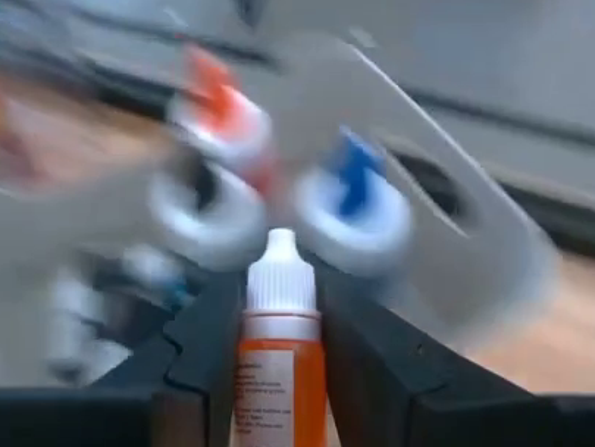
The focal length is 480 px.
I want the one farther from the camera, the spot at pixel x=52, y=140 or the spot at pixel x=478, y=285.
spot at pixel x=52, y=140
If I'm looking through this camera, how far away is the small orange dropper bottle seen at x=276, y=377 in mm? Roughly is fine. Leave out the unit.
87
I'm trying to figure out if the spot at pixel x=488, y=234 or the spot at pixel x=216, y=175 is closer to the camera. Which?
spot at pixel x=216, y=175
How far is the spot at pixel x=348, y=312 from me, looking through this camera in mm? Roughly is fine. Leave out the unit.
86
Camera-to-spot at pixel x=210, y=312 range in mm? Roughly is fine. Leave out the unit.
83
